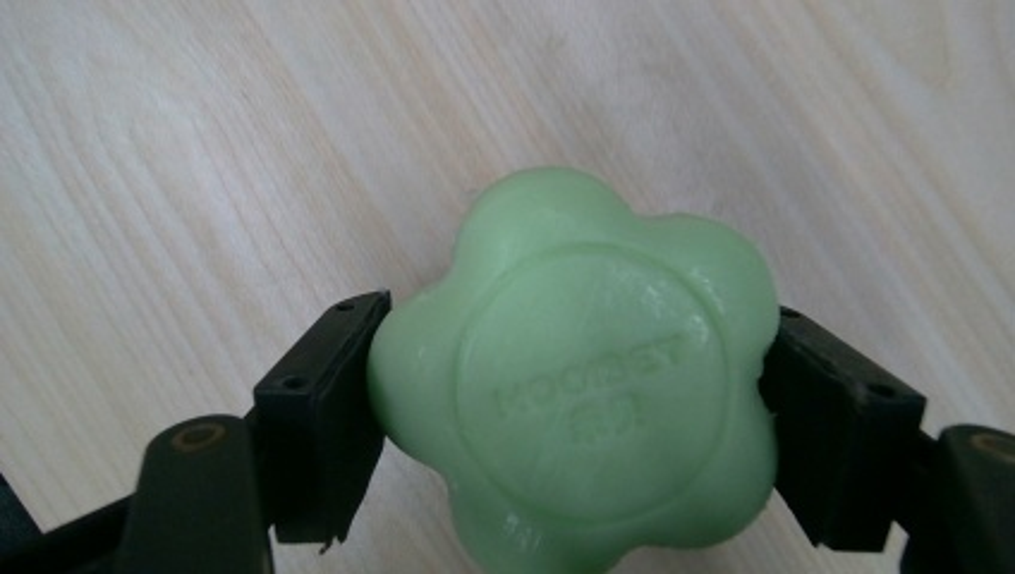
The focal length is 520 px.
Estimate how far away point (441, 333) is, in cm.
6.3
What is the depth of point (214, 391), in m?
0.123
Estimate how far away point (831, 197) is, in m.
0.125
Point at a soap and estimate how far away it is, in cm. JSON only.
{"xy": [566, 364], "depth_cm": 6.0}
